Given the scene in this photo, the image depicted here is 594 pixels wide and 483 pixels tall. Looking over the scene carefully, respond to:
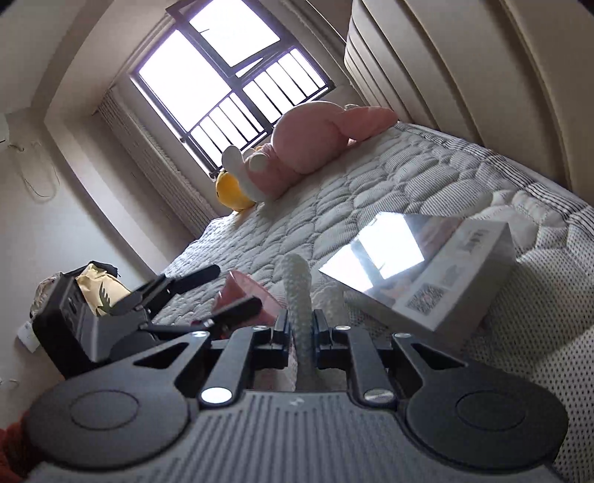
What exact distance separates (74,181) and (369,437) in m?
2.556

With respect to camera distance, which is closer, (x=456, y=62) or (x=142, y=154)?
(x=456, y=62)

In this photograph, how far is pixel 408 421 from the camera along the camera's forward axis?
0.046 meters

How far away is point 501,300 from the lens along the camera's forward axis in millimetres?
124

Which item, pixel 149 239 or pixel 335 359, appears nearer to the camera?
pixel 335 359

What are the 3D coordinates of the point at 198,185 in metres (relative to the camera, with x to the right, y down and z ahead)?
(-0.924, -0.610, 2.390)

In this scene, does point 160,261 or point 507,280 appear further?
point 160,261

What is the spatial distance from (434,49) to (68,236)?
224.9 centimetres

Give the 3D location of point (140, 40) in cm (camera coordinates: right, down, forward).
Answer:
(-143.5, -192.0, 163.7)

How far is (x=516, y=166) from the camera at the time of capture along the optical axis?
207 millimetres

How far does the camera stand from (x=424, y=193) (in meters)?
0.282

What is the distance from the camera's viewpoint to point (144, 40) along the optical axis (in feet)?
5.483

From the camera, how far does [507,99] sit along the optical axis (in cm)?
18.1

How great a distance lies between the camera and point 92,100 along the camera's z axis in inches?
73.46

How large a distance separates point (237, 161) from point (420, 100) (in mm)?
575

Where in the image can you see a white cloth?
[297, 286]

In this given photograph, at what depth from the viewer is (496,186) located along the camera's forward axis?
0.199 meters

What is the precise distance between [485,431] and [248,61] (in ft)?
7.765
